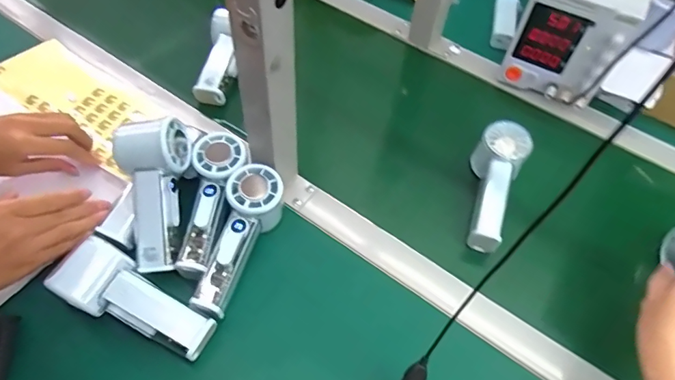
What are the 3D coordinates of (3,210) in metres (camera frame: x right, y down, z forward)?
(-0.306, 0.019, 0.427)

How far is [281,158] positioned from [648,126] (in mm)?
538

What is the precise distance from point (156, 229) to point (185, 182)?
9.8cm

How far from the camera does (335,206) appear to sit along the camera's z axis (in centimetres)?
53.8

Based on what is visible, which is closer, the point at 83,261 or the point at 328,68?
the point at 83,261

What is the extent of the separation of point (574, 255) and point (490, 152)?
16.6 centimetres

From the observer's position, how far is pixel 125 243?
1.571 feet

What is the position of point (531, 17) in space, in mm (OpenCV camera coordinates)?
(243, -217, 585)

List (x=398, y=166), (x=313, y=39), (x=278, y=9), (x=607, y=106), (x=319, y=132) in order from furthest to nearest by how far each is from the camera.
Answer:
1. (x=319, y=132)
2. (x=313, y=39)
3. (x=398, y=166)
4. (x=607, y=106)
5. (x=278, y=9)

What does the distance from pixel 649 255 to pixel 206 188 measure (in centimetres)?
50.6

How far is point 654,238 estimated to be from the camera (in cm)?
54.2

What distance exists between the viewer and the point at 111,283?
0.43m

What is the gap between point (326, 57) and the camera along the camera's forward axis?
3.444 ft

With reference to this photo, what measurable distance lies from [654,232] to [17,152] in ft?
2.33

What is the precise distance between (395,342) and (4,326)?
1.160 feet

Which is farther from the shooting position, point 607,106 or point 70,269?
point 607,106

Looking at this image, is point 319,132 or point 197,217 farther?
point 319,132

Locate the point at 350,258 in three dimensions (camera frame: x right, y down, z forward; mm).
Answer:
(14, 71, 486)

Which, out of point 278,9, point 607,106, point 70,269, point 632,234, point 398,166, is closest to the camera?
point 278,9

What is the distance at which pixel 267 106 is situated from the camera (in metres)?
0.43

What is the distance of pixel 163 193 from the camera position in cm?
46.4

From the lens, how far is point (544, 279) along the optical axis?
1.870ft

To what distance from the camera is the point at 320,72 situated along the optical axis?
108.7cm
